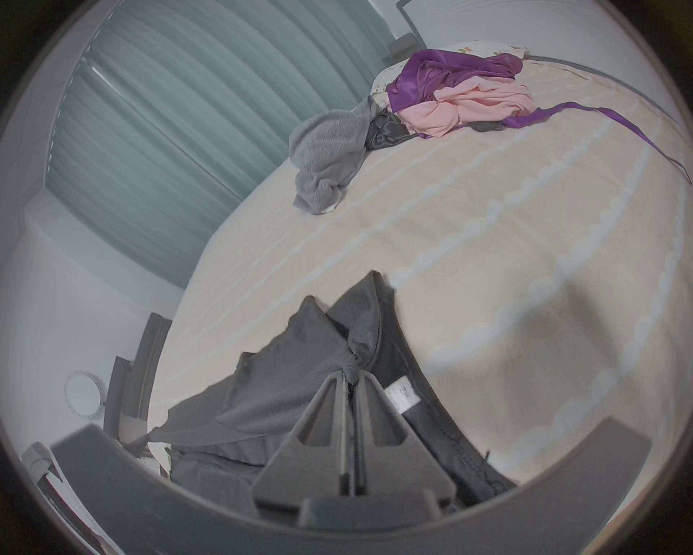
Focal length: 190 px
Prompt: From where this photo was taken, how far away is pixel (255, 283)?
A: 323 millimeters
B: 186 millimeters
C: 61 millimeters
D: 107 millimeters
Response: A

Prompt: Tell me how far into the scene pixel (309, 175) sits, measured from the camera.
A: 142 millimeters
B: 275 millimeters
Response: B

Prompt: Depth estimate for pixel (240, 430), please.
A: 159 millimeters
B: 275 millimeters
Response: A

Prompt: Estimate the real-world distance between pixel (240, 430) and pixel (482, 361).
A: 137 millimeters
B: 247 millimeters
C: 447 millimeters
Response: B

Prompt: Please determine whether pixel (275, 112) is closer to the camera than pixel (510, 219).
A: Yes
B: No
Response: B

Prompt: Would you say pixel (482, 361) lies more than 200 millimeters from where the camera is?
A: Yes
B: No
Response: B

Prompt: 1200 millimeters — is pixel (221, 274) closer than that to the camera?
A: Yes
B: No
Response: A

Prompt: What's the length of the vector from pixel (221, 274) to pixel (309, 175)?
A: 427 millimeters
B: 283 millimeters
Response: A

